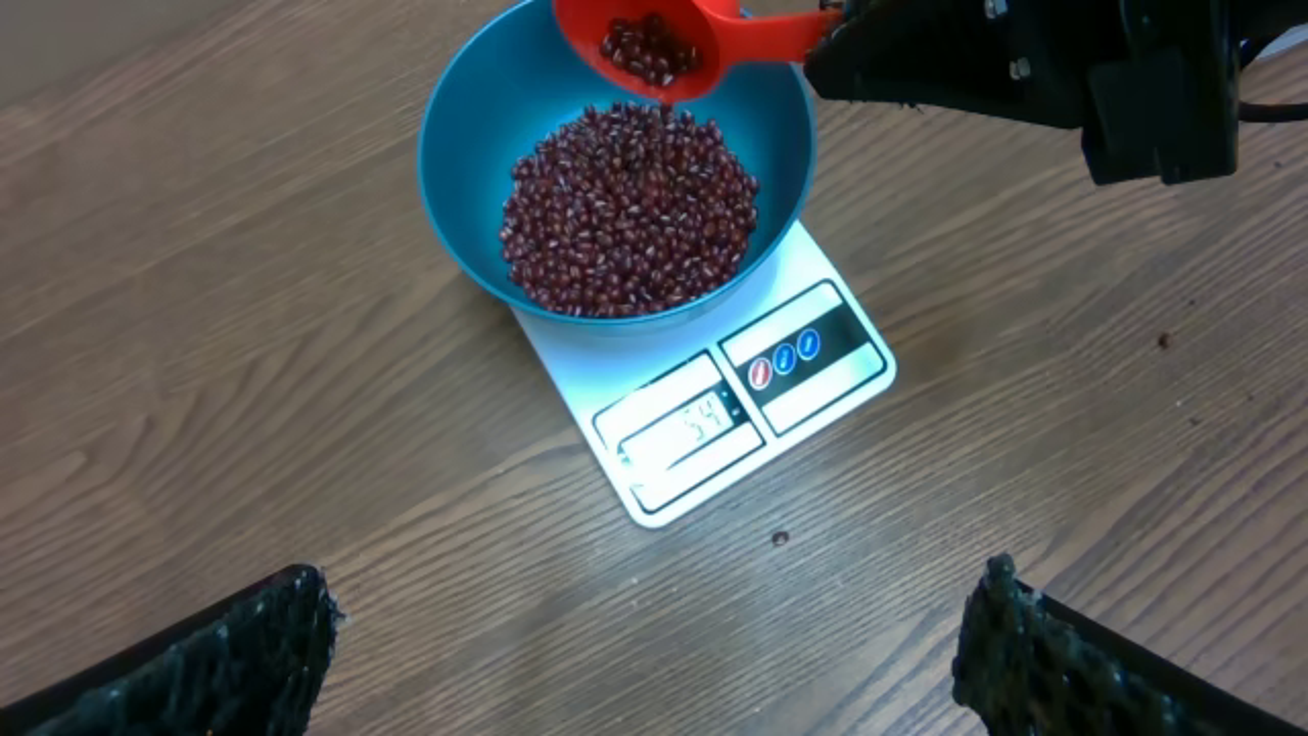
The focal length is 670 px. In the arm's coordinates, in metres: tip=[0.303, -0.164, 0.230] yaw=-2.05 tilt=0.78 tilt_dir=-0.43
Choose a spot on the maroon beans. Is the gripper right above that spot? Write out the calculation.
Maroon beans: pixel (624, 205)
Where the gripper would land: (677, 595)
Offset right in the image ~ -0.023 m
Offset up in the image ~ 0.175 m
Image right, in the arm's axes = (cos(yaw), sin(yaw)) = (cos(-2.05), sin(-2.05)) = (-0.461, -0.887)
Image up, in the arm's axes = (-sin(yaw), cos(yaw)) = (0.887, -0.461)
Move = offset right * image right + offset up * image up = -0.023 * (-0.461, -0.887) + 0.175 * (0.887, -0.461) = (0.166, -0.060) m
Target = tip + move = (0.303, -0.164) + (0.166, -0.060) = (0.469, -0.224) m
Distance to move = sqrt(0.166**2 + (-0.060)**2) = 0.177 m
Lined up (within 0.02 m)? 0.177 >= 0.02, so no
